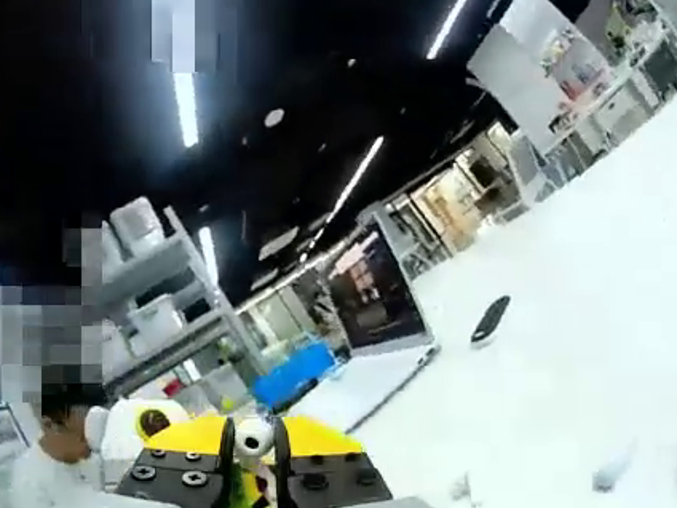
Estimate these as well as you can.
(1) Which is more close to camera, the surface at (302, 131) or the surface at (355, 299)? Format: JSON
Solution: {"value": "surface at (355, 299)"}
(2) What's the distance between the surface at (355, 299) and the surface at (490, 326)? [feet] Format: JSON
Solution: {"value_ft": 1.2}
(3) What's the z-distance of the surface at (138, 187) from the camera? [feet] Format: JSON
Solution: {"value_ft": 8.8}
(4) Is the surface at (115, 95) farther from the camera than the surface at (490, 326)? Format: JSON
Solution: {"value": true}
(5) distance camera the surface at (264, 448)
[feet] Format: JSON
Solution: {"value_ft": 0.3}
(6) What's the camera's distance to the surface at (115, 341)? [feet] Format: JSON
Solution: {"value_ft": 5.8}
